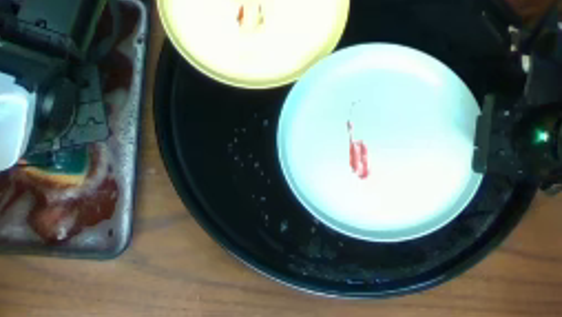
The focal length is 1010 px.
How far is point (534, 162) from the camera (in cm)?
78.0
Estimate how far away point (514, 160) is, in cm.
79.9
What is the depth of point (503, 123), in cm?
79.8
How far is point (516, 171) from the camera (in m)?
0.799
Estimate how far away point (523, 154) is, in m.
0.788
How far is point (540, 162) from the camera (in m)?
0.771
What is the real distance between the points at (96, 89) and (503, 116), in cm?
32.5
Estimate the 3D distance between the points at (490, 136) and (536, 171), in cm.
4.6
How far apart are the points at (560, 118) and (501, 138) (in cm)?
5.4
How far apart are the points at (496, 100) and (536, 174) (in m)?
0.068
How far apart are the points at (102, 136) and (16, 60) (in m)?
0.189
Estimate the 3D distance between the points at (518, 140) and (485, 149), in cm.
2.6
